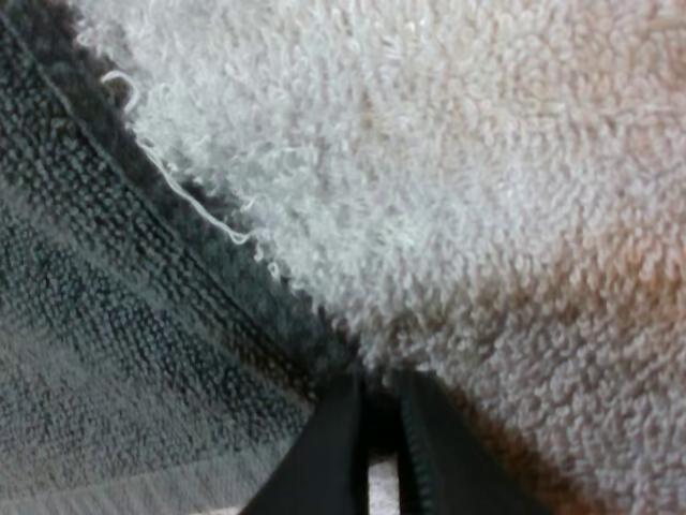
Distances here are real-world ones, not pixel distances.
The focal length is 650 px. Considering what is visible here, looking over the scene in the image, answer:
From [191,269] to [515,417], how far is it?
7.1cm

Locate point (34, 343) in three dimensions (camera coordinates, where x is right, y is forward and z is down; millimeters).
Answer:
(-75, 156, 18)

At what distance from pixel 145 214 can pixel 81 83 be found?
30 millimetres

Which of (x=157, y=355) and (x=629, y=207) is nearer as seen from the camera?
(x=629, y=207)

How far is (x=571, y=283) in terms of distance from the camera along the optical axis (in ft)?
0.357

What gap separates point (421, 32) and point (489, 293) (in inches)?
1.84

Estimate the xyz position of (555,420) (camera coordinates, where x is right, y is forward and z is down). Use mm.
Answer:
(36, 115, 27)

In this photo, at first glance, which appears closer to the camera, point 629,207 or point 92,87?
point 629,207

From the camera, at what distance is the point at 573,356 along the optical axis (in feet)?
0.367

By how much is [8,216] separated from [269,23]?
76 mm

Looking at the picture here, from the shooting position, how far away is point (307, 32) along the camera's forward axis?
0.116 metres

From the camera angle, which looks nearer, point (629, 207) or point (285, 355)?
point (629, 207)

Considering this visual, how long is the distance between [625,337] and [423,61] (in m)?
0.058

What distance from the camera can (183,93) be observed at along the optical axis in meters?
0.129

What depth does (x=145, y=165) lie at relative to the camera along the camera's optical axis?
13.8 cm

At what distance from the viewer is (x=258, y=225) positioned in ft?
0.424

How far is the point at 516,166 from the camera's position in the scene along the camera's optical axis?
0.108 meters

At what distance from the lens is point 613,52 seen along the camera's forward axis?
100mm

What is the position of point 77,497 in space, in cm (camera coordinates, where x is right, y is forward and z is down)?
(-6.8, 16.3, 5.7)

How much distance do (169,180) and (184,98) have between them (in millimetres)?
17

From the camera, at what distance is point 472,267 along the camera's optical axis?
11.3 cm
